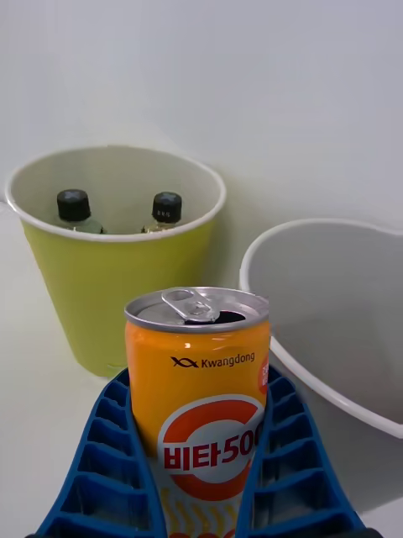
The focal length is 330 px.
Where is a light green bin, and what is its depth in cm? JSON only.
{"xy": [90, 287], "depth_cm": 28.8}
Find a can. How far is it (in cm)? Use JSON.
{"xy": [199, 378], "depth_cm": 9.9}
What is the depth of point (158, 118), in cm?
38.2
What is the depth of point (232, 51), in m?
0.298
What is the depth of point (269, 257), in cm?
27.4
